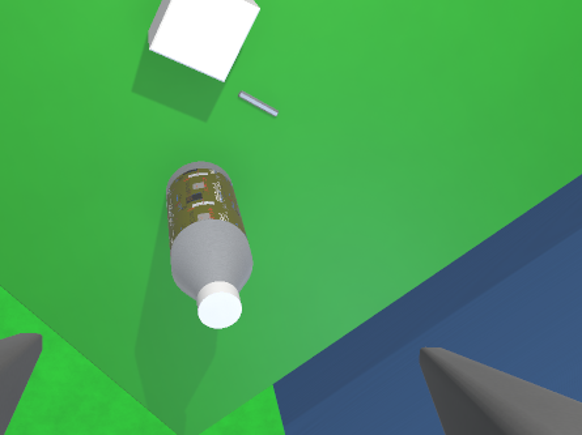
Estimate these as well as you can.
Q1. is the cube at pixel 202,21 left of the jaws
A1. Yes

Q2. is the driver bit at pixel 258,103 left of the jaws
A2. No

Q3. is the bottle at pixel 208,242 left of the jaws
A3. Yes

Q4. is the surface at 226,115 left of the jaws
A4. Yes

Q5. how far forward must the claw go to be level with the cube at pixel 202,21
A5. Looks like 35.4 cm.

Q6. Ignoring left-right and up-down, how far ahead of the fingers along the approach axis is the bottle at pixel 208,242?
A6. Looks like 31.7 cm.

